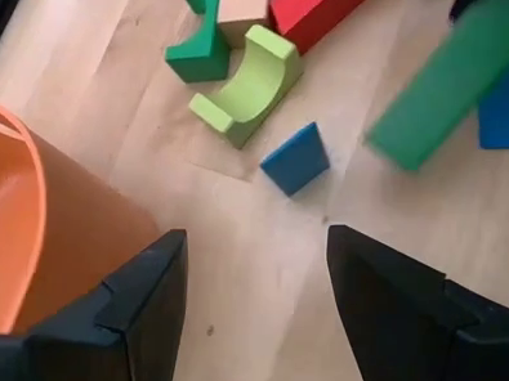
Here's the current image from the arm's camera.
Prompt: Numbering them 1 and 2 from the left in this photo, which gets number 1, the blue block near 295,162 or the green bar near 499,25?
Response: the blue block

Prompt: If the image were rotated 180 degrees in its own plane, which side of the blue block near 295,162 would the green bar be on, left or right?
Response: left

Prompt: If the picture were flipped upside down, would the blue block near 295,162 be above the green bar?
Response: yes

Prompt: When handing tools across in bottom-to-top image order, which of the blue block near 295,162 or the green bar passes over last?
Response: the green bar

